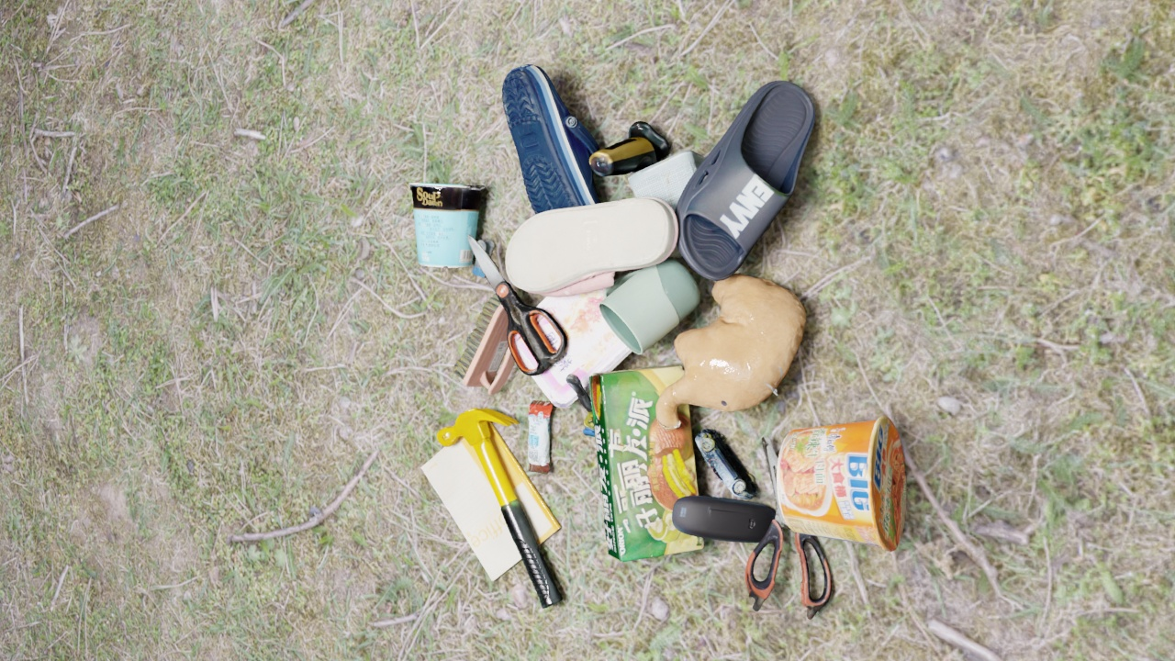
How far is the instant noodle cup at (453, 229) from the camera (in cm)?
123.0
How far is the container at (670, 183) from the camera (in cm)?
107.8
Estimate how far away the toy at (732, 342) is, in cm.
102.7
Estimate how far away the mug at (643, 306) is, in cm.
105.7
